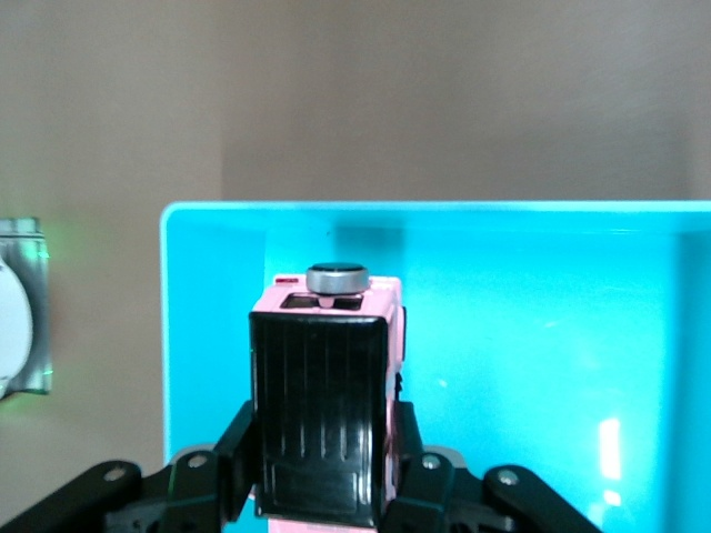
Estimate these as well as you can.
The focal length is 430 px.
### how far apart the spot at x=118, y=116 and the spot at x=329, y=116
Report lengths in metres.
0.205m.

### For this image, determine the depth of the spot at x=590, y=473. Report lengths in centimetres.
26.5cm.

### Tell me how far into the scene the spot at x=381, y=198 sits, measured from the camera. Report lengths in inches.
11.8in.

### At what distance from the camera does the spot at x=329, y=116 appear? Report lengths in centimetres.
30.8cm.

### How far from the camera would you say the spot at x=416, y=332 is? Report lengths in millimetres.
296mm.

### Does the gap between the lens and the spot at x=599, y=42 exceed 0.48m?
No.

